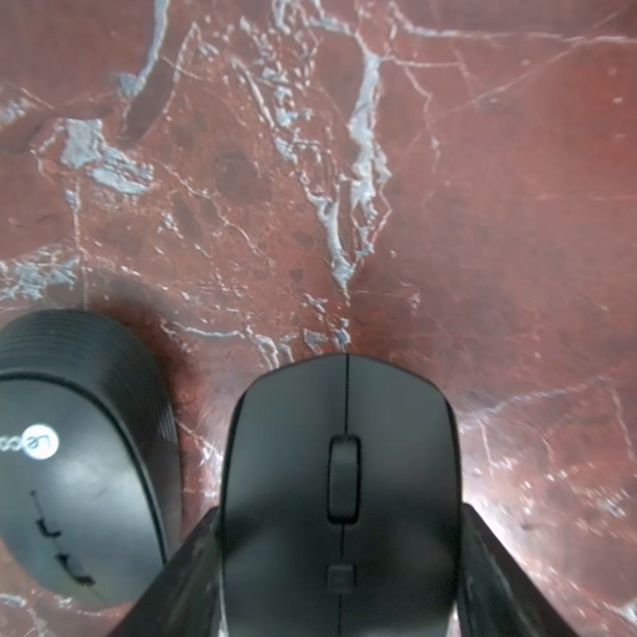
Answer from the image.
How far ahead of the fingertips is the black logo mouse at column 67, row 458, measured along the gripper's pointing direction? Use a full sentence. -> Projected onto the approach axis, the distance from the fingertips to the black logo mouse at column 67, row 458 comes to 1.0 centimetres.
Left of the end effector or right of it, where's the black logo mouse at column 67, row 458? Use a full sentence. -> For alignment with the black logo mouse at column 67, row 458, the direction of travel is left.
